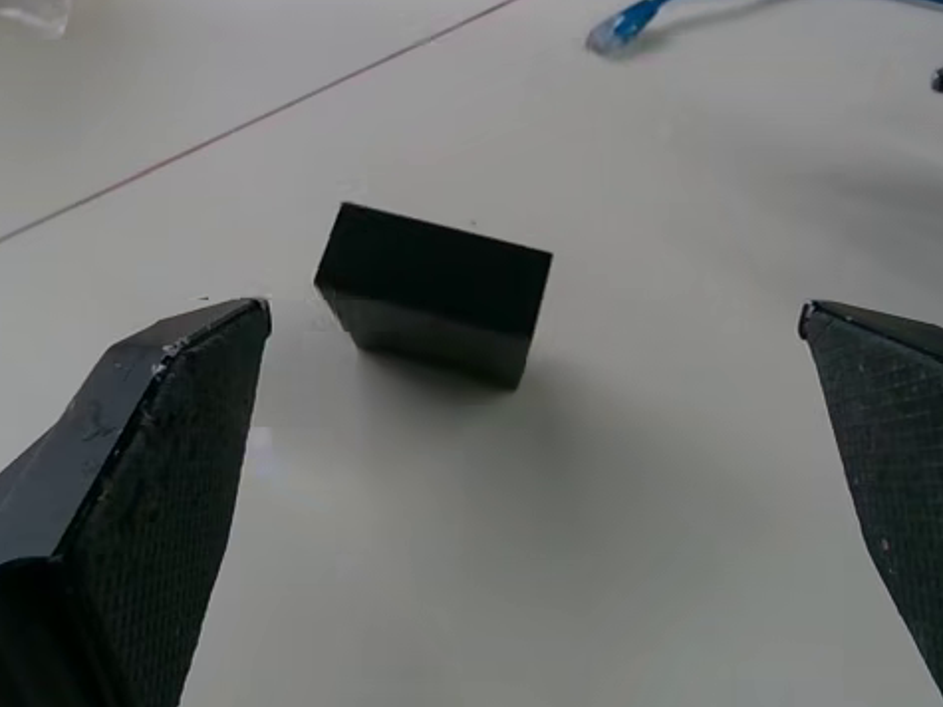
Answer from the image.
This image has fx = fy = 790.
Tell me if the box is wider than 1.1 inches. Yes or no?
Yes
